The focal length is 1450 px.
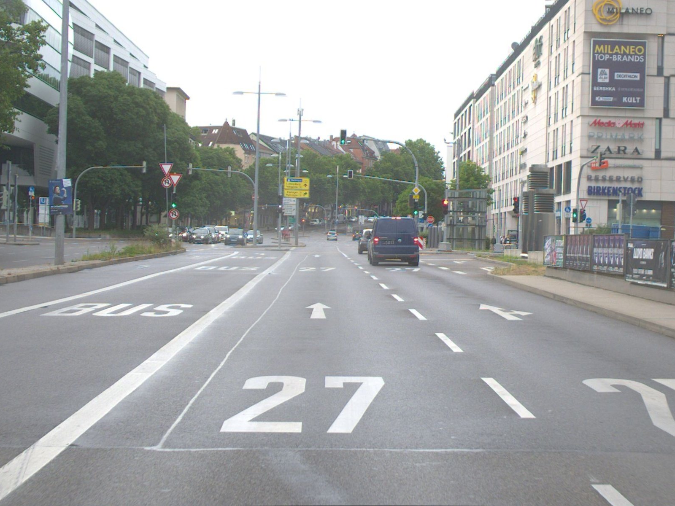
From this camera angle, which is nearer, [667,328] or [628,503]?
[628,503]

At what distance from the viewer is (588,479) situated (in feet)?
29.1

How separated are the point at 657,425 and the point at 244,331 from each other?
396 inches

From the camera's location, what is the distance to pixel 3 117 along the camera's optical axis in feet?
252

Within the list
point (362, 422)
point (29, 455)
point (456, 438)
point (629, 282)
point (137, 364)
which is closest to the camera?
point (29, 455)

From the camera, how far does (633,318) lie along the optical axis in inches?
932

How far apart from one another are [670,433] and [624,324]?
1267 centimetres

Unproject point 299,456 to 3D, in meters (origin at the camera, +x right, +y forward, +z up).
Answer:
(-0.25, 9.60, -1.34)

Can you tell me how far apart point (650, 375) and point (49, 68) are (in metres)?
67.9

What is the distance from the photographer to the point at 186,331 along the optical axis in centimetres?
2046

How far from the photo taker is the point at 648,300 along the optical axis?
28231 mm

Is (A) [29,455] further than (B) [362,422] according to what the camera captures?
No

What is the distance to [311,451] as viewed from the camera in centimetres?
988

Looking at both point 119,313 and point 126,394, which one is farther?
point 119,313

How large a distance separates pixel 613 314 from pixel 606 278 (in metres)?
9.06

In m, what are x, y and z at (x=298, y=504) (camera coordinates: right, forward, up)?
(-0.21, 8.00, -1.38)

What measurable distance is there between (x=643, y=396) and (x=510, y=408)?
1.63m

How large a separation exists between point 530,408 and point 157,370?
4.55m

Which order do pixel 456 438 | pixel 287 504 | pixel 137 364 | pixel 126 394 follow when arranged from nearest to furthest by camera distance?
pixel 287 504, pixel 456 438, pixel 126 394, pixel 137 364

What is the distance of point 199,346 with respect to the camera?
17.8m

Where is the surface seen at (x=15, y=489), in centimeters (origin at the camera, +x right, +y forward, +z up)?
(-185, 834, -135)

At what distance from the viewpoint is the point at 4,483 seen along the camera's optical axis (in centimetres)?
851

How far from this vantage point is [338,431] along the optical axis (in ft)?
35.5
